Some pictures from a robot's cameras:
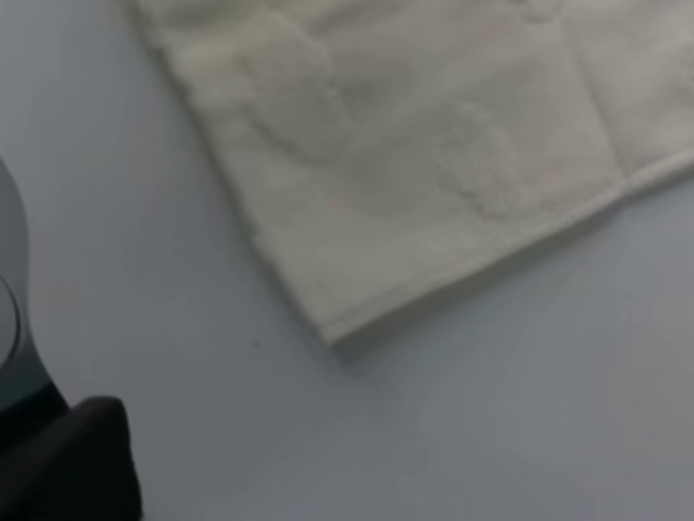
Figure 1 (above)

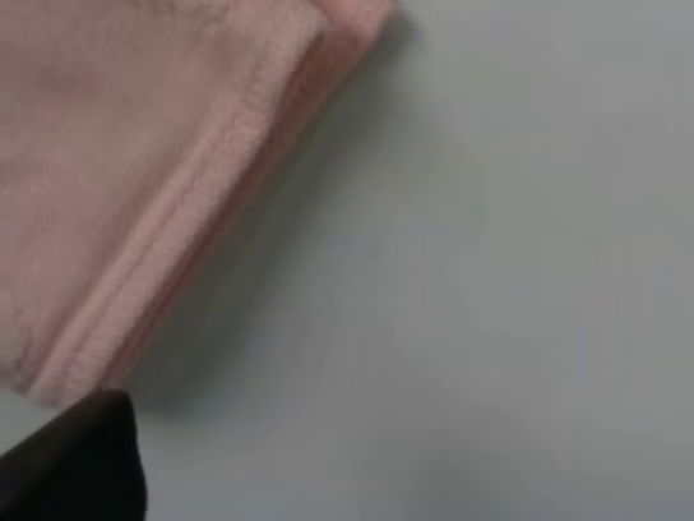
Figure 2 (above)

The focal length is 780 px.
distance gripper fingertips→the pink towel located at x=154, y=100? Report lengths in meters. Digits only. 0.084
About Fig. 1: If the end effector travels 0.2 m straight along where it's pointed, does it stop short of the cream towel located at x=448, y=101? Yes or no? No.
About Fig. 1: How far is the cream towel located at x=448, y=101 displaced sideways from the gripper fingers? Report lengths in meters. 0.015 to the right
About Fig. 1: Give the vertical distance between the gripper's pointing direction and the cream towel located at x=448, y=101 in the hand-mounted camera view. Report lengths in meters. 0.010 up
